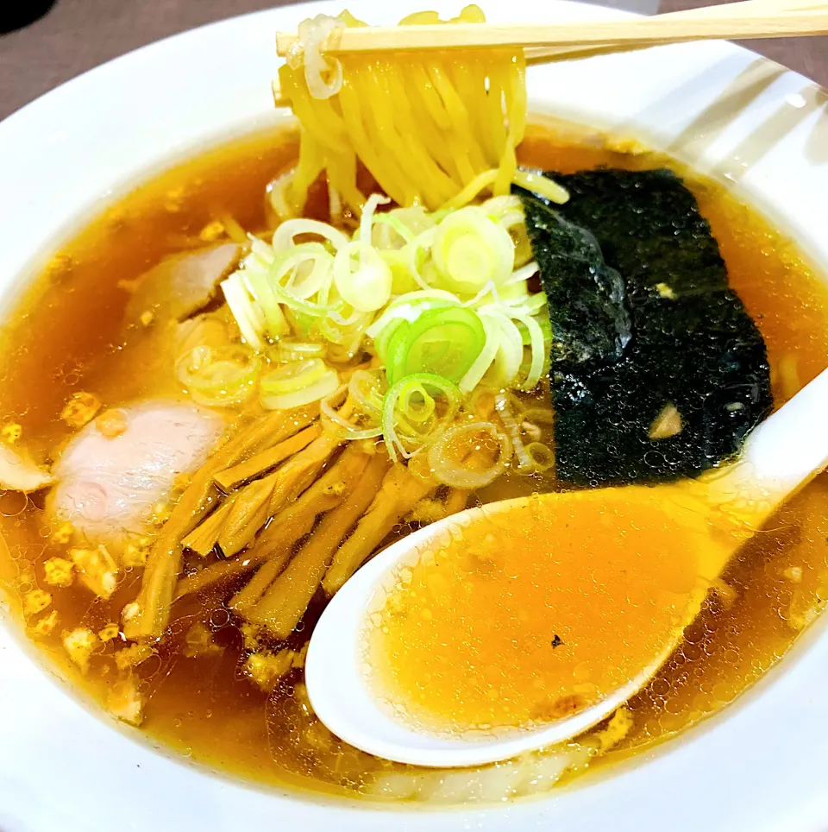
What's the camera's distance to the nori seaweed sheet?
(a) 10.8 cm
(b) 67.2 cm
(c) 19.8 cm
(d) 36.5 cm

c

Would you mind estimating how wide the sliced green onion seen at (435, 344) is? Answer in centimeters.

2.0 cm

